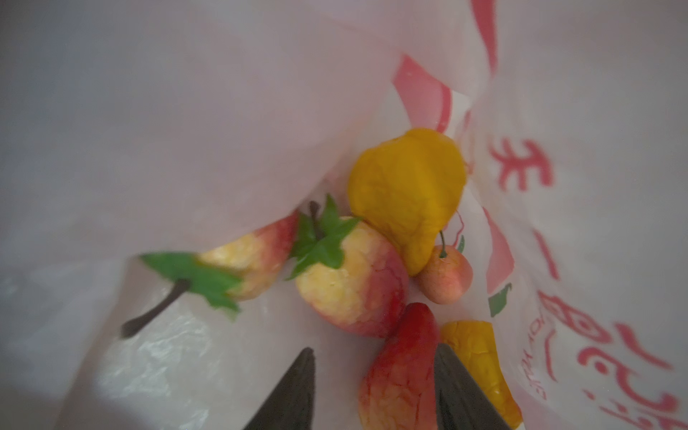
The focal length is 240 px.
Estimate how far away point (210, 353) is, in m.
0.111
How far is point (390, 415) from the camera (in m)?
0.121
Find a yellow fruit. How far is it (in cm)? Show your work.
Position in the image: (407, 181)
Endpoints: (354, 165), (450, 217)
Apparent size = √((450 − 354)² + (217 − 165)²) = 109 px
Actual size ≈ 5.7 cm
Distance from the camera = focal length × actual size ÷ apparent size = 240 × 5.7 ÷ 109 = 12.6 cm
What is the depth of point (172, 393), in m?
0.102
